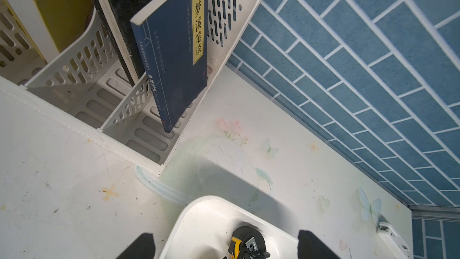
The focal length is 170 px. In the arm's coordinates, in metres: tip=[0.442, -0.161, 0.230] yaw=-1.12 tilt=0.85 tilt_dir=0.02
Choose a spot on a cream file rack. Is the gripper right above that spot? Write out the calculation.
Cream file rack: at (75, 62)
Where the gripper would land: (169, 206)
Gap right in the picture ≈ -0.142 m
Gap up in the picture ≈ 0.177 m
Picture right, in the arm's axes = (cos(yaw), sin(yaw)) = (cos(-1.12), sin(-1.12)) = (0.436, -0.900)
Picture up, in the arm's axes = (-sin(yaw), cos(yaw)) = (0.900, 0.436)
Move = gap right · picture right + gap up · picture up = -0.142 · (0.436, -0.900) + 0.177 · (0.900, 0.436) = (0.097, 0.205) m
Goal = tip + move = (0.442, -0.161) + (0.097, 0.205) = (0.539, 0.044) m
Length of the move = √(0.097² + 0.205²) = 0.227 m
Lined up (within 0.02 m)? 0.227 ≥ 0.02, so no
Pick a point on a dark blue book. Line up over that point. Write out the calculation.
Dark blue book: at (177, 55)
Where the gripper would land: (169, 206)
Gap right in the picture ≈ -0.023 m (measured parallel to the ground, though from here the point appears right of the landing spot)
Gap up in the picture ≈ 0.177 m
Picture right, in the arm's axes = (cos(yaw), sin(yaw)) = (cos(-1.12), sin(-1.12)) = (0.436, -0.900)
Picture up, in the arm's axes = (-sin(yaw), cos(yaw)) = (0.900, 0.436)
Move = gap right · picture right + gap up · picture up = -0.023 · (0.436, -0.900) + 0.177 · (0.900, 0.436) = (0.149, 0.098) m
Goal = tip + move = (0.442, -0.161) + (0.149, 0.098) = (0.591, -0.063) m
Length of the move = √(0.149² + 0.098²) = 0.178 m
Already lined up (within 0.02 m)? 0.178 ≥ 0.02, so no
